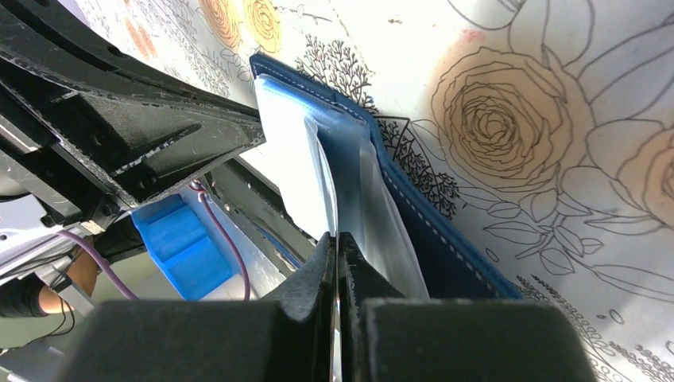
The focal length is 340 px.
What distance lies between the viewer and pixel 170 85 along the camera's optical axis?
0.549 feet

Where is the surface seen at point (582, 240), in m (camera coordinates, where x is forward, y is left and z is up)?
(0.085, -0.060, -0.011)

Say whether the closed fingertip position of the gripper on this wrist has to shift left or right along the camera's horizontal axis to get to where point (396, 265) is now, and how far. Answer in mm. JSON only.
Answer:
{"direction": "right", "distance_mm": 22}

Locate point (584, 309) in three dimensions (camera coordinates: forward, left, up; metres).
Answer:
(0.096, -0.069, -0.032)

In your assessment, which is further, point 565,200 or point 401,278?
point 401,278

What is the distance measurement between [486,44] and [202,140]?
0.146m

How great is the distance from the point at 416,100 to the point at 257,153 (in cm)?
15.6

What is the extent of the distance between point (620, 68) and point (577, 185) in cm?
2.7

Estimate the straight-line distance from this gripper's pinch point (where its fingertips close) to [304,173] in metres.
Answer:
0.038

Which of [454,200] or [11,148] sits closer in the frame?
[454,200]

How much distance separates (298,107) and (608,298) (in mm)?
120

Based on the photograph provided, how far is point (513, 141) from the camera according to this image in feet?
0.279

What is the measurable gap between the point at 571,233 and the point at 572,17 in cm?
5.1

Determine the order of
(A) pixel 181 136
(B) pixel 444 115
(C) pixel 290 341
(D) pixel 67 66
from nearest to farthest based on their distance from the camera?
(C) pixel 290 341
(B) pixel 444 115
(D) pixel 67 66
(A) pixel 181 136

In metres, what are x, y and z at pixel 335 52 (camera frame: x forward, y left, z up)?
(0.118, 0.002, 0.049)

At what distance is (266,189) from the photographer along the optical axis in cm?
27.7

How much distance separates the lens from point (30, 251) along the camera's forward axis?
0.634 meters

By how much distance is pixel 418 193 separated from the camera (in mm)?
120

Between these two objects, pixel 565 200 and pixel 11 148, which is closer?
pixel 565 200

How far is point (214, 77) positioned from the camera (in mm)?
220

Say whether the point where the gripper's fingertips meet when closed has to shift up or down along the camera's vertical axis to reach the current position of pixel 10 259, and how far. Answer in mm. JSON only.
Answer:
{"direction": "down", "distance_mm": 99}

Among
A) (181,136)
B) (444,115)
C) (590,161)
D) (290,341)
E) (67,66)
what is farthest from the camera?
(181,136)

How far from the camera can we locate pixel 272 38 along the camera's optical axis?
14.3cm

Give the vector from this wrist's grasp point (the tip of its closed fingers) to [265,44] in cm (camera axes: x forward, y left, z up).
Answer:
(0.0, 3.2, 8.4)

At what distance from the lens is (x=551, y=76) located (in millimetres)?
71

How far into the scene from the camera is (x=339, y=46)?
114 mm

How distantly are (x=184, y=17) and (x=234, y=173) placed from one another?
13.8cm
